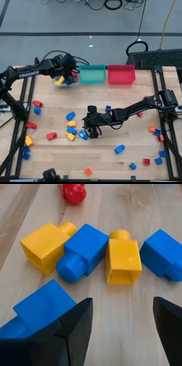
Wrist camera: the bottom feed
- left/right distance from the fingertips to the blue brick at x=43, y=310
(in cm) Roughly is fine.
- 6 cm left.
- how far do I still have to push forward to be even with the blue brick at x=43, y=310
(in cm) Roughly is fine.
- About 1 cm.
